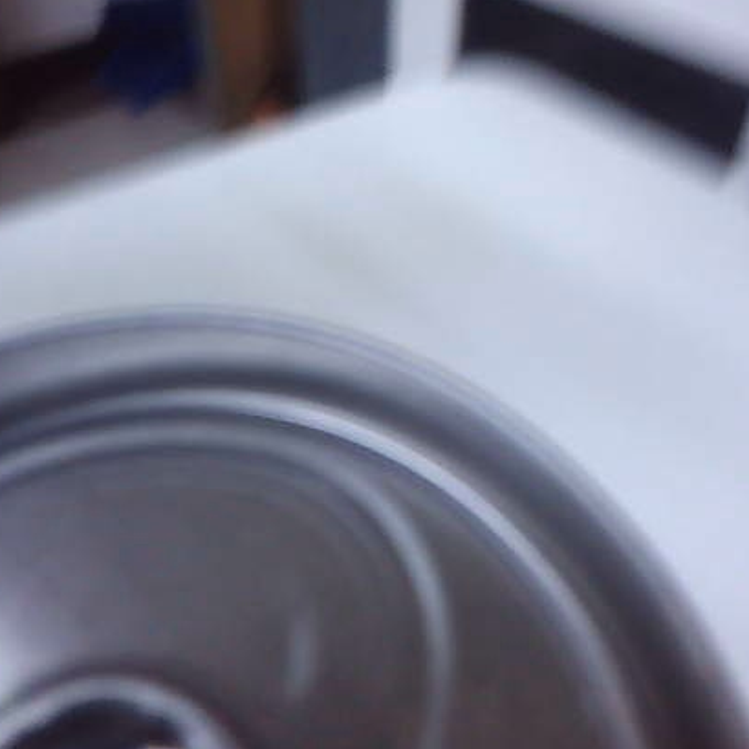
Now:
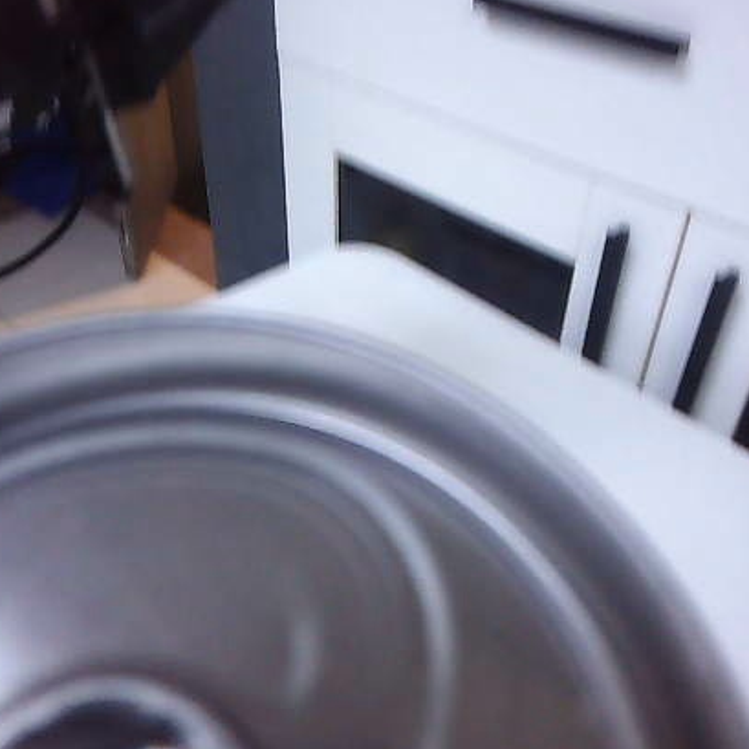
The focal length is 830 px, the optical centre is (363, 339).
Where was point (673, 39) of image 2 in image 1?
out of view
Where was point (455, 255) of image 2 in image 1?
[609, 65]
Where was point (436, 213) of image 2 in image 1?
[590, 9]
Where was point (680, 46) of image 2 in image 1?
out of view
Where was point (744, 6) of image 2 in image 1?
out of view
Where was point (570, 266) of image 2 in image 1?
out of view
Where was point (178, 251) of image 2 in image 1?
hidden
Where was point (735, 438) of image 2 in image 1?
out of view
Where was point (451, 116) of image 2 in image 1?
out of view
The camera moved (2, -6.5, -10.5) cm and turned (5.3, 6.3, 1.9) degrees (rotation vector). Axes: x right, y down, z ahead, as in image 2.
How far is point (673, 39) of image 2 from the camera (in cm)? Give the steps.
Match in image 1: out of view, so can't triangulate
Depth by eye ≈ 47.4 cm
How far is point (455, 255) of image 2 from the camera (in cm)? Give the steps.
Match in image 1: (609, 65)
Lens distortion: small
Without the rotation = (609, 65) rotated by (-5.3, -6.3, -1.9) degrees = (500, 147)
Disparity in y = 147 - 255 = -108 px
Pixels from centre = 147 - 339 = -192 px
Depth = (focal length × move down - pixels from centre × move ahead) / disparity = (830 × (-6.5) - (-192) × (-10.5)) / (-108) = (-5395 - 2016) / (-108) = -7411 / (-108) = 68.6 cm
